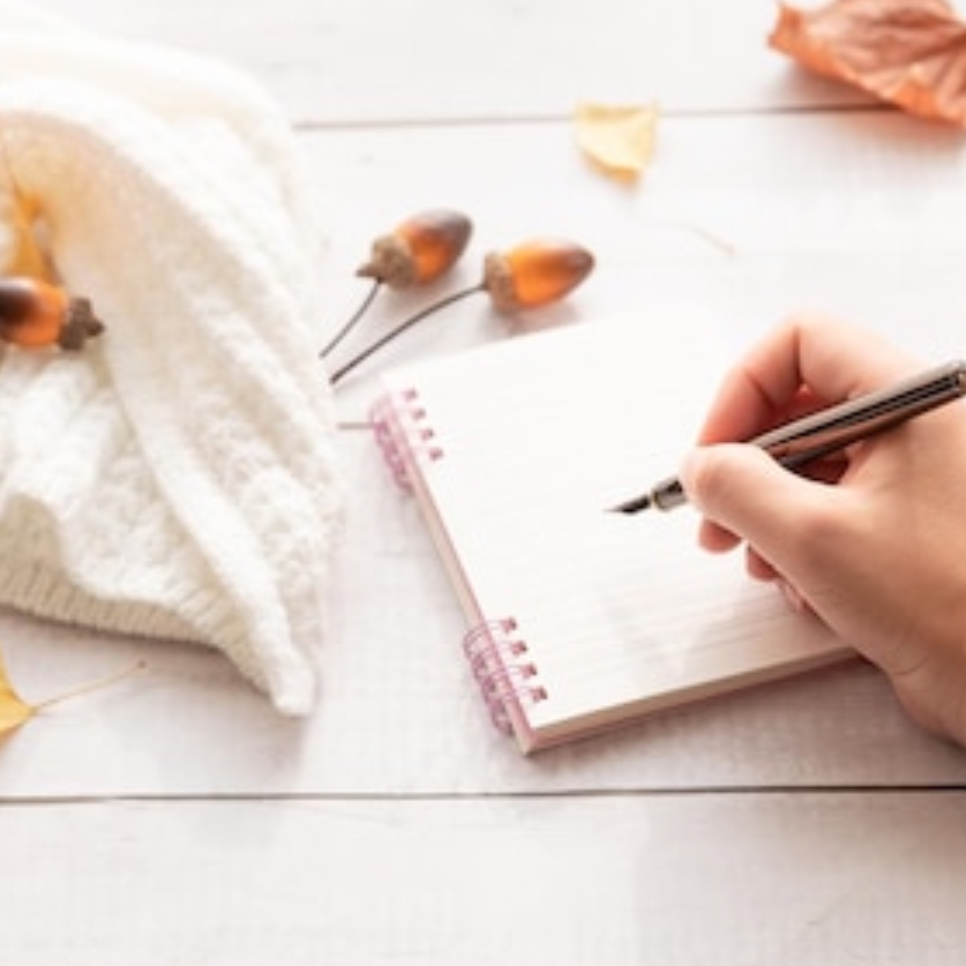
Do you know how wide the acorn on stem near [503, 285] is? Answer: about 21 mm
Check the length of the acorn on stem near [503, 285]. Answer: about 95 mm
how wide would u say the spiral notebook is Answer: about 126 mm
